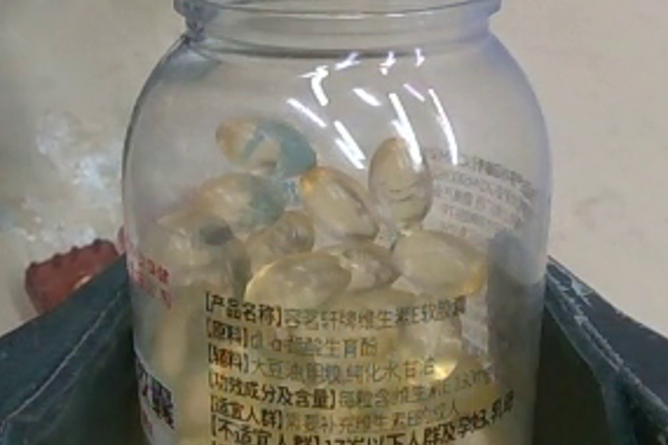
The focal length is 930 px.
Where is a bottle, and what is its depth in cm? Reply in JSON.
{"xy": [338, 155], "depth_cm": 8.8}
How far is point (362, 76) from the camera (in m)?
0.089
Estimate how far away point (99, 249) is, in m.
0.385
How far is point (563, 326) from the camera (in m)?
0.106
